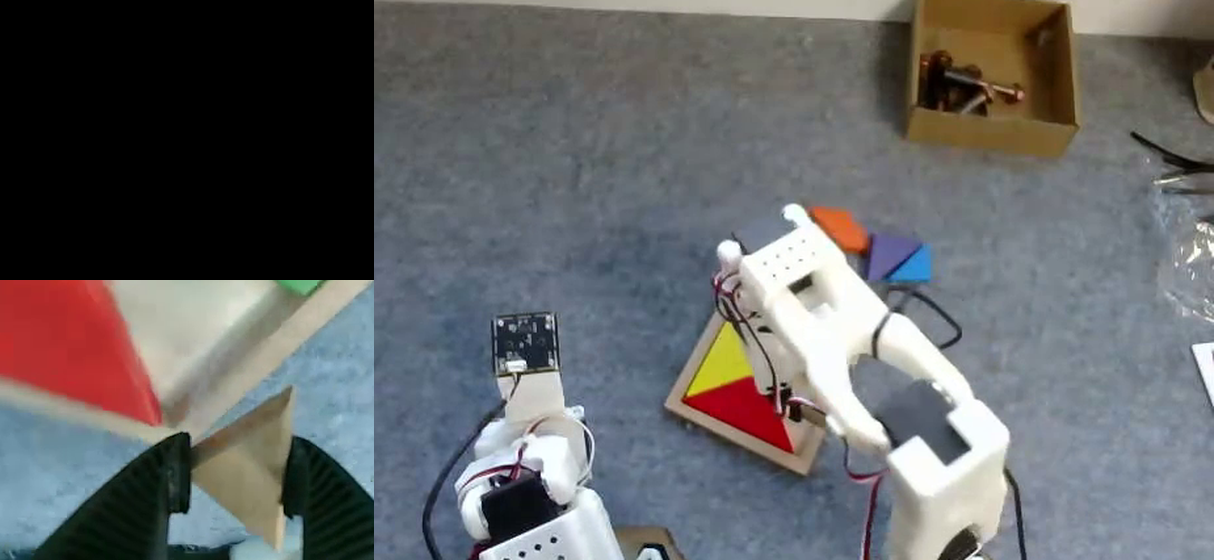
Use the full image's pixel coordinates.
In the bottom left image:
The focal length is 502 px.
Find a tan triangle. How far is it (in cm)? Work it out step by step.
Pixel: (248, 446)
Endpoints: (193, 461), (285, 468)
Span in the image = √((285 − 193)² + (468 − 461)²) = 92 px
Real span ≈ 2.2 cm
Depth = focal length × real span ÷ span in the image = 502 × 2.2 ÷ 92 = 12.0 cm
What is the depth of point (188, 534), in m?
0.231
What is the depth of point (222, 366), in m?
0.147
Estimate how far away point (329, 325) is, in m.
0.143
